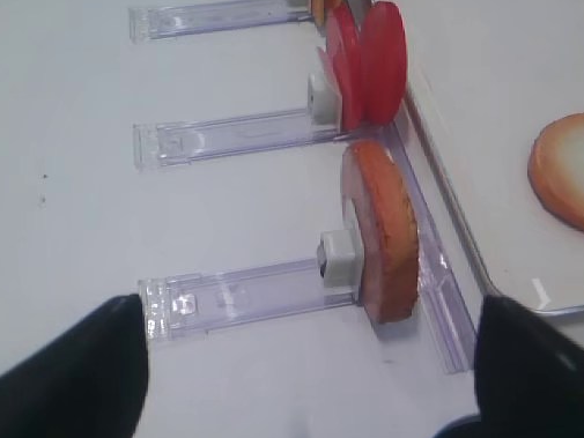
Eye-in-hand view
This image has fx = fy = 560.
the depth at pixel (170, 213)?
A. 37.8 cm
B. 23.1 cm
A. 37.8 cm
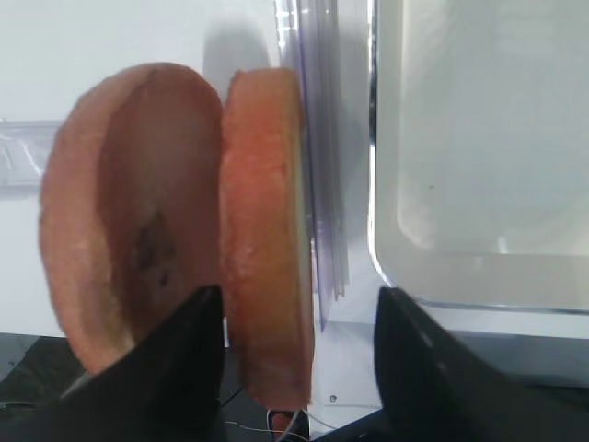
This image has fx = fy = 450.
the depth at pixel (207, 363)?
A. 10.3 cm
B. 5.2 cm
A. 10.3 cm
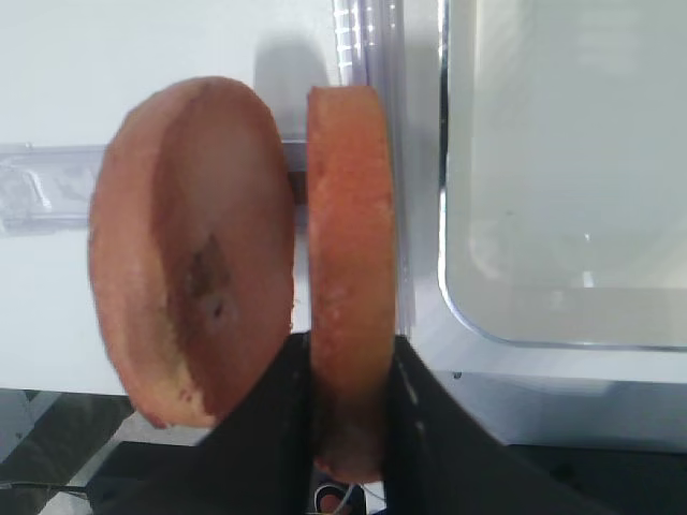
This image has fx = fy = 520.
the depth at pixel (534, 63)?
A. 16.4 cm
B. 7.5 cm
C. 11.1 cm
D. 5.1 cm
A. 16.4 cm
